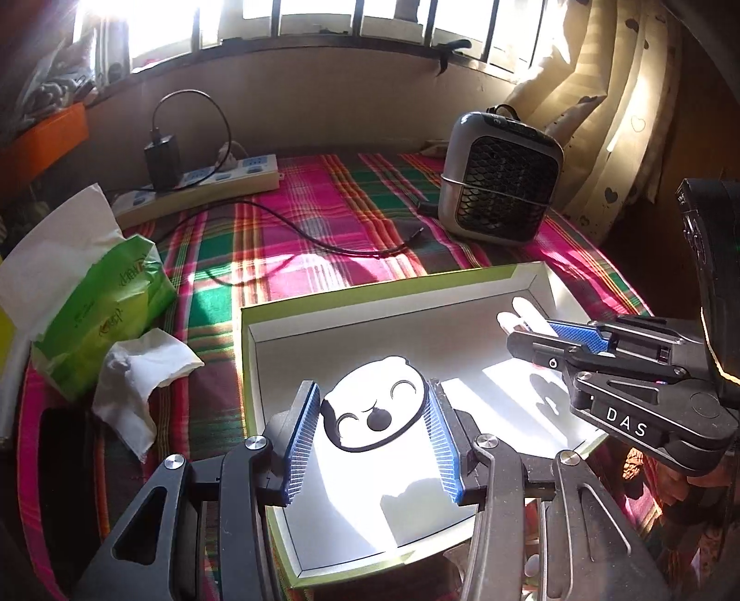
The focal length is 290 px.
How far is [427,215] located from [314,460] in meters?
0.271

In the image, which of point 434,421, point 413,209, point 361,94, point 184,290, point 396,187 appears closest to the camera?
point 434,421

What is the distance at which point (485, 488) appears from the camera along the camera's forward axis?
61 millimetres

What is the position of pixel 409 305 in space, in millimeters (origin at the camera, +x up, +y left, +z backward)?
(6, -28, -198)

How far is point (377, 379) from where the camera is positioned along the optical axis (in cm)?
11.7

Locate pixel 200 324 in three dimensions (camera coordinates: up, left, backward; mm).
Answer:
(-7, 124, -183)

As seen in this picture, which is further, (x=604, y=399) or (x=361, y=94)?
(x=361, y=94)

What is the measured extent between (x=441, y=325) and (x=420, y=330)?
17 millimetres

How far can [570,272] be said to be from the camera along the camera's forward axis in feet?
0.902

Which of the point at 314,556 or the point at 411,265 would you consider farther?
the point at 411,265

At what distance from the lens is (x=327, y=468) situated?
13.3 centimetres

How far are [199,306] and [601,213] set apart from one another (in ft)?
3.284

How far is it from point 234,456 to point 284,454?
0.015 m

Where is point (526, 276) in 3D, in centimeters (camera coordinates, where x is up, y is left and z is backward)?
(3.3, -13.6, -22.0)

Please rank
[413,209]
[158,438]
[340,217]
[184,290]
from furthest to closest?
[413,209] → [340,217] → [184,290] → [158,438]

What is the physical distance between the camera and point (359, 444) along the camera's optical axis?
0.098 meters

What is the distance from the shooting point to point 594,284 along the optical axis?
26.9 centimetres

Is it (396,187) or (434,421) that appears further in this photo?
(396,187)

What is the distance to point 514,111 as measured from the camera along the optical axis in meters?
0.218

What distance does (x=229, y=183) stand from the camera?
28.8 cm

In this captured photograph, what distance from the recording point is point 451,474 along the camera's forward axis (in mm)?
70

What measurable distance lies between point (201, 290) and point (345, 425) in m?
0.174

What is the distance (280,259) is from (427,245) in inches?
5.43
